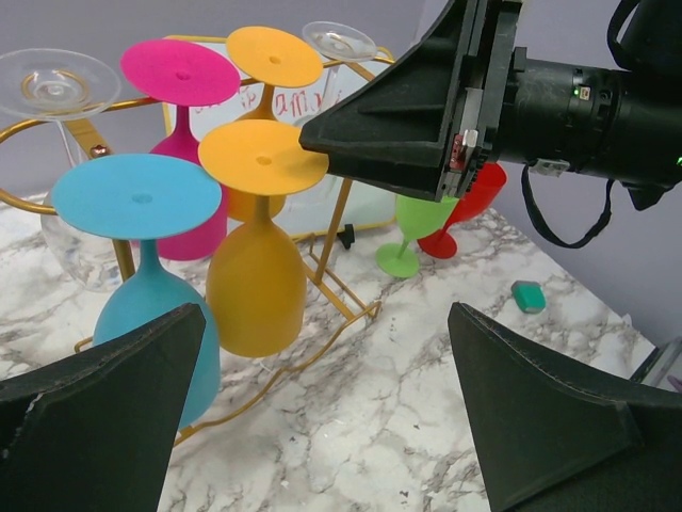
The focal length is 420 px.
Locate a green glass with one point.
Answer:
[425, 217]

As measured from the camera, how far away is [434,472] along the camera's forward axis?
1.584 feet

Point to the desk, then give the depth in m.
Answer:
(405, 405), 0.529 m

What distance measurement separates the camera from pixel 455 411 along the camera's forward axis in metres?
0.540

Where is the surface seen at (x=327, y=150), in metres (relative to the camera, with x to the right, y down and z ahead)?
(-0.009, -0.062, 0.234)

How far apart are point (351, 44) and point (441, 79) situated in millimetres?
181

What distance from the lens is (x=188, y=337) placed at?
135 mm

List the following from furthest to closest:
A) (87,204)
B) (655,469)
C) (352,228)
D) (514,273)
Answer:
(514,273), (352,228), (87,204), (655,469)

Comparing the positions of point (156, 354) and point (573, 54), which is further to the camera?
point (573, 54)

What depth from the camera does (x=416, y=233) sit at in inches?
24.20

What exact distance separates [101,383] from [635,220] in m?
0.828

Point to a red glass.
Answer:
[474, 208]

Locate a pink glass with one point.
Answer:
(179, 73)

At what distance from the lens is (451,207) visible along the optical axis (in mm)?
567

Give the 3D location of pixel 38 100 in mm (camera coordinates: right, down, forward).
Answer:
(-168, -88, 227)

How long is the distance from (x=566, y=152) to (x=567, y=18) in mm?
618

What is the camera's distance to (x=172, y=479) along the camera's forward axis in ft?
1.379

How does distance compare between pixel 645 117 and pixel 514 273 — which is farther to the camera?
pixel 514 273

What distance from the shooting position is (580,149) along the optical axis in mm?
220

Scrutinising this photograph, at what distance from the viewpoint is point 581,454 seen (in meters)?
0.068

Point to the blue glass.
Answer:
[147,293]

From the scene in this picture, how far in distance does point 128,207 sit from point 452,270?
1.921 feet
